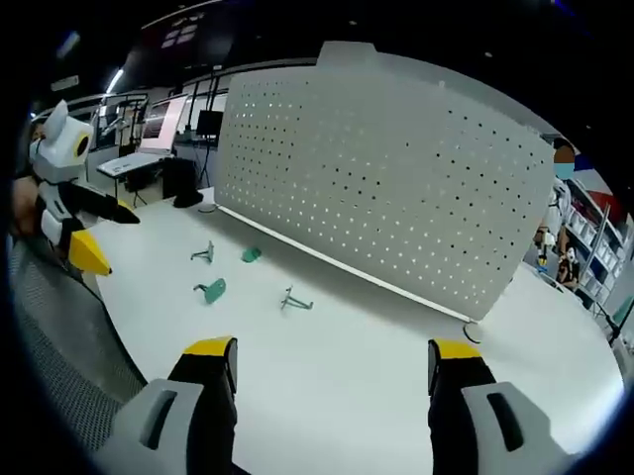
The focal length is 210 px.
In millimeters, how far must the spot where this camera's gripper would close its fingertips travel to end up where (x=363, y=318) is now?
189

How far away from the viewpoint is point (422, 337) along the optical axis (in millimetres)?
283

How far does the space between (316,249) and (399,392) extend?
30.2 centimetres

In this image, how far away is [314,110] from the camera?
0.322 meters

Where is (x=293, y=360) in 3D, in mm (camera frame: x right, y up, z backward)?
(-42, -137, -213)

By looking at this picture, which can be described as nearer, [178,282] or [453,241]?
[178,282]

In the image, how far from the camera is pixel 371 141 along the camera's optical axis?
304 mm

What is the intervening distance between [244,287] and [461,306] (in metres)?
0.386

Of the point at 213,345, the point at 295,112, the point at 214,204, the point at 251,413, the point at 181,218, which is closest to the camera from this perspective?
the point at 213,345

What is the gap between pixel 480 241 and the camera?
0.920 feet

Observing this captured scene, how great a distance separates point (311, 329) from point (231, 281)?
0.146 meters

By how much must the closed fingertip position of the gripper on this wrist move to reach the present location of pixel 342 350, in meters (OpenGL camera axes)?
(0.005, -0.082, -0.114)

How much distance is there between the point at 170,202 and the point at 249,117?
0.353 metres

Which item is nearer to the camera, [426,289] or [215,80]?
[426,289]

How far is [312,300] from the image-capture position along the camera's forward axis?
1.026 ft

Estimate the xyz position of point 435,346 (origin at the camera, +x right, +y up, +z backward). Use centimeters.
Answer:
(5.6, -5.5, -9.0)

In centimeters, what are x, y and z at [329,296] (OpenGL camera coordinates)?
(-0.1, -8.6, -33.0)

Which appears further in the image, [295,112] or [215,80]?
[215,80]

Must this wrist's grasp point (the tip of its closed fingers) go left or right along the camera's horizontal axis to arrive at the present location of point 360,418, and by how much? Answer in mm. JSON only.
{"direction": "right", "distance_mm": 20}

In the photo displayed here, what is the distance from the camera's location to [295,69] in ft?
0.990

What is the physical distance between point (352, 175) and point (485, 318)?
1.375ft

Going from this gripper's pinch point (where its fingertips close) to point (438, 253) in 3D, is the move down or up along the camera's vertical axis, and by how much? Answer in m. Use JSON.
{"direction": "up", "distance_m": 0.037}

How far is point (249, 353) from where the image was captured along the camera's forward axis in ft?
0.671

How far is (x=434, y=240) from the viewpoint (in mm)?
317

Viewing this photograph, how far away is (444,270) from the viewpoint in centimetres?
32.4

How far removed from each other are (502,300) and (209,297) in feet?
2.256

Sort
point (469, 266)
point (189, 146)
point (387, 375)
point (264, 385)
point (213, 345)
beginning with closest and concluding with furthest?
point (213, 345) < point (264, 385) < point (387, 375) < point (469, 266) < point (189, 146)
